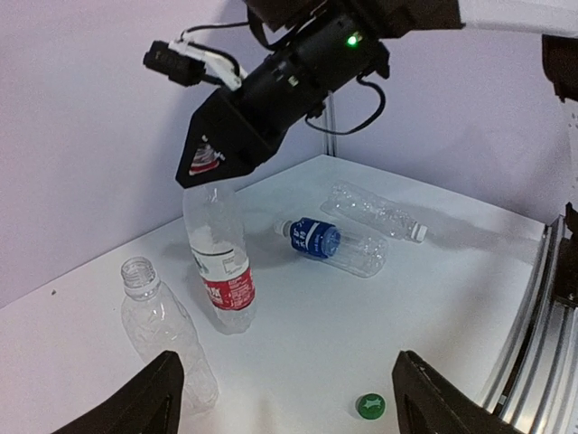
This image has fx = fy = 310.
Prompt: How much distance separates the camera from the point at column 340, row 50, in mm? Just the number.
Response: 195

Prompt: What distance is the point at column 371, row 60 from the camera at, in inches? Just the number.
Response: 8.0

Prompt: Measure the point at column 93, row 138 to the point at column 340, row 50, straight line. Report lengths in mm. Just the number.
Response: 548

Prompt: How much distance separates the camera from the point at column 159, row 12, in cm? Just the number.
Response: 52.3

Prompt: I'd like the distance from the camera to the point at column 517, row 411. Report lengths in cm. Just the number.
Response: 23.4

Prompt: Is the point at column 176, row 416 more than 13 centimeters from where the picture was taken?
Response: no

